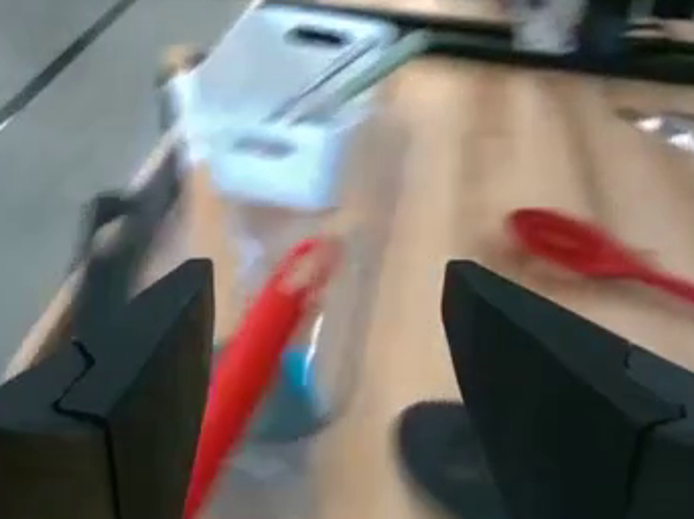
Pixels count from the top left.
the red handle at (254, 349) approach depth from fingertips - 4 in
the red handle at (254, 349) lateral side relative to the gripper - left
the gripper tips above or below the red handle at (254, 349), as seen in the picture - above
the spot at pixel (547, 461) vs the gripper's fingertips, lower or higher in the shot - lower
